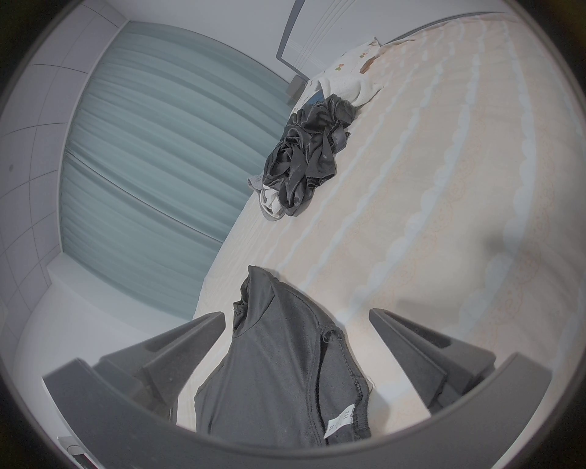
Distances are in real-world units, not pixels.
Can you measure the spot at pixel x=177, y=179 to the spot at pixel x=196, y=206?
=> 12.6 inches.
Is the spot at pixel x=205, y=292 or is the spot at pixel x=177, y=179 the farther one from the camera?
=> The spot at pixel x=177, y=179.
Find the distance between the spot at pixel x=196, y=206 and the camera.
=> 54.3 inches.
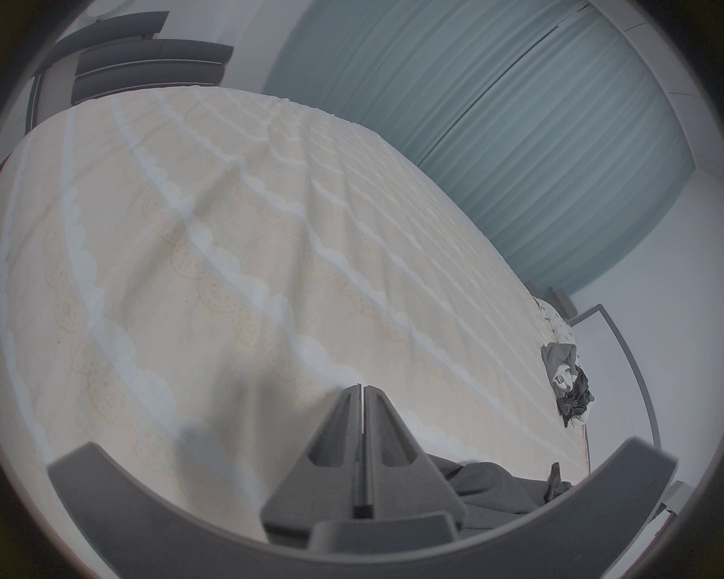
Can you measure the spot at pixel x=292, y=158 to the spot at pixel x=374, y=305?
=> 8.5 inches.
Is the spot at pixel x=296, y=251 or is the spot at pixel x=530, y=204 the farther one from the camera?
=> The spot at pixel x=530, y=204.
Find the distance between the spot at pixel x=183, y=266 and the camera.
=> 3.5 inches.
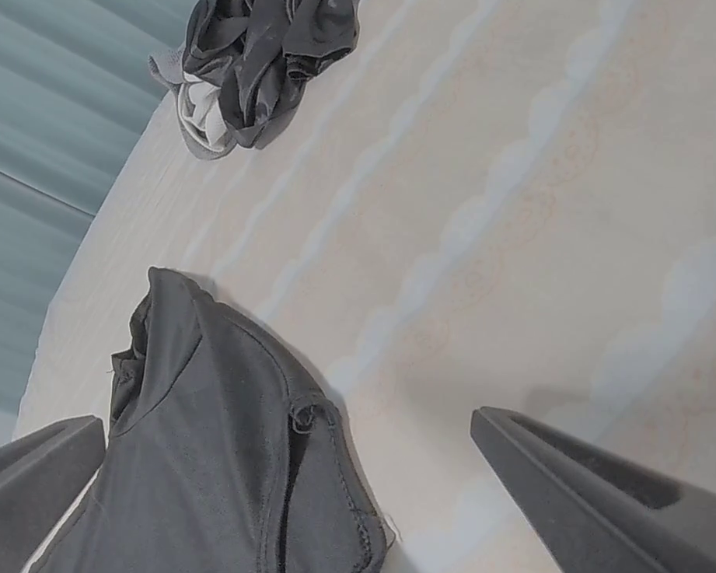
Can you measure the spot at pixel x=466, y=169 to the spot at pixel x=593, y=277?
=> 2.8 inches.
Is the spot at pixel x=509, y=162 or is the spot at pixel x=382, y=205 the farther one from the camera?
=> The spot at pixel x=382, y=205.
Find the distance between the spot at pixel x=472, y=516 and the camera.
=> 4.7 inches.
